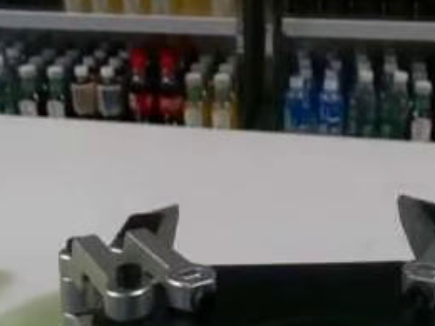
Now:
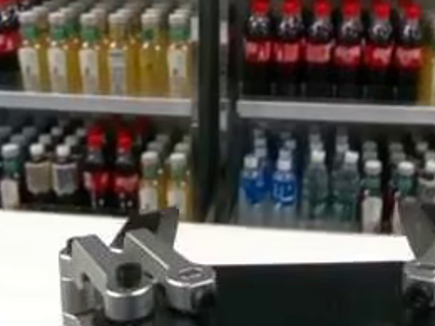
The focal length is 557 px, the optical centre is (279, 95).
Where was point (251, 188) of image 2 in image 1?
[297, 108]
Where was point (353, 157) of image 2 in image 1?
[403, 77]
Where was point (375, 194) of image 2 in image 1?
[425, 116]
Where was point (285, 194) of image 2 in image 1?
[331, 115]
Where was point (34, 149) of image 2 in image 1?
[78, 71]
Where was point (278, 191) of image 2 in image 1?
[324, 112]
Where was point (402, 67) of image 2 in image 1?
out of view
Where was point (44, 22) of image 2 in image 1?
out of view
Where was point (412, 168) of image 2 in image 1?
out of view
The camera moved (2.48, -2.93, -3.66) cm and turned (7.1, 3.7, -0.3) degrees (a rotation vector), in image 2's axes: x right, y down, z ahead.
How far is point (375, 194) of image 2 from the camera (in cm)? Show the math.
Same point in image 1: (425, 116)
Lens distortion: small
Corrected for the turn = (425, 116) rotated by (-7.1, -3.7, 0.3) degrees = (388, 186)
Shift in x = 388 − 375 = 13 px
Pixels from centre = 388 − 279 = 109 px
Depth = (focal length × move right − pixels from centre × move ahead) ÷ shift = (557 × 2.48 − 109 × (-3.66)) ÷ 13 = (1381.36 − (-398.94)) ÷ 13 = 1780.3 ÷ 13 = 136.9 cm
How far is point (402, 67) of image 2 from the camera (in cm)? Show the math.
Same point in image 1: out of view, so can't triangulate
Depth ≈ 132.4 cm
